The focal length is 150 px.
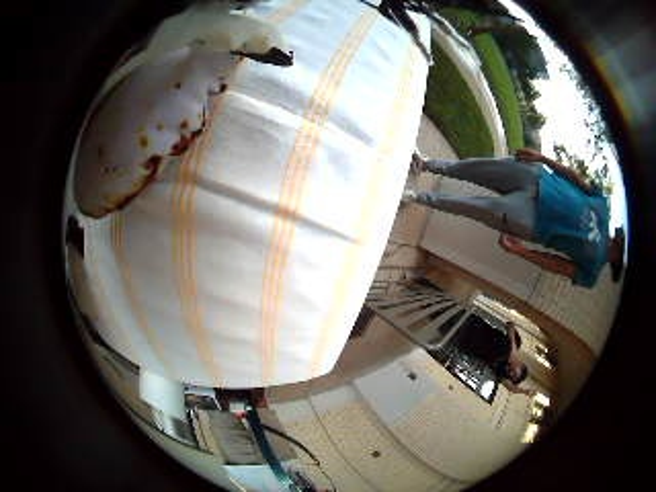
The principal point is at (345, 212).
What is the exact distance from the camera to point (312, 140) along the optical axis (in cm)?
8.9

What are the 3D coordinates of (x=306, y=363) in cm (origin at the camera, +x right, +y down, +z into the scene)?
(-4.5, 17.0, 14.7)

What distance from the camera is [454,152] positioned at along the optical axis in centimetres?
144.7

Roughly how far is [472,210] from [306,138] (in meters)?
0.946

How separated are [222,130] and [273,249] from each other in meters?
0.079

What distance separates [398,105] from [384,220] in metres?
0.109

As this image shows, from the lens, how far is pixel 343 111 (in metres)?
0.092

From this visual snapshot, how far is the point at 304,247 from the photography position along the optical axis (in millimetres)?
107

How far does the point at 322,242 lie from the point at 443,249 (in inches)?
59.67

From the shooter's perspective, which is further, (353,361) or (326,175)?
(353,361)

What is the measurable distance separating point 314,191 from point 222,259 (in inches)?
2.93

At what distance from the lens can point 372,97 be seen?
0.098 m

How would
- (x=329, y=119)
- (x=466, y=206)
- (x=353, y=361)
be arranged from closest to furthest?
(x=329, y=119), (x=466, y=206), (x=353, y=361)

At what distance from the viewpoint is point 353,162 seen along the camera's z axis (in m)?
0.108

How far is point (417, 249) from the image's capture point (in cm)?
151.2

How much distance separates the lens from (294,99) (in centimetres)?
7.5

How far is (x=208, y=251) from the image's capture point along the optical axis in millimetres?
75

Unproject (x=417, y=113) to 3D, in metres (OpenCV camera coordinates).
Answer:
(0.076, -0.116, 0.125)

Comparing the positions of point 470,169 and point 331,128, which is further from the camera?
point 470,169

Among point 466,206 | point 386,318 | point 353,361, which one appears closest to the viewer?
point 386,318

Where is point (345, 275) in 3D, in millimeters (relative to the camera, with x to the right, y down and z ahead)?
(2, 44, 134)

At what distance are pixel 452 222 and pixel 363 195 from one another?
150.8 cm

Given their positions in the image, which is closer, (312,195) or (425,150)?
(312,195)
